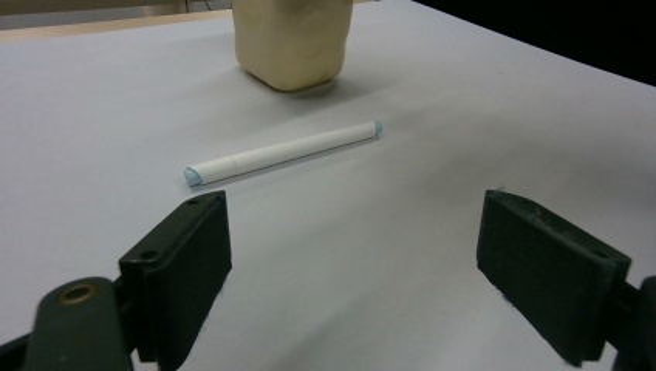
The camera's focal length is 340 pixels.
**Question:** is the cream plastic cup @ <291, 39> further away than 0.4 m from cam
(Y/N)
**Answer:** N

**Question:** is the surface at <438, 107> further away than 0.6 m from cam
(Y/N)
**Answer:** N

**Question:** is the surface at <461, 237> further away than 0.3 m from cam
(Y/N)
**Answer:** N

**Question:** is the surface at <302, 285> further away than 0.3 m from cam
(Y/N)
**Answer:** N

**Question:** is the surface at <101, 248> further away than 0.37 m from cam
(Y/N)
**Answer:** N

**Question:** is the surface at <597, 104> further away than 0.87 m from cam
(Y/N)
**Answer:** N

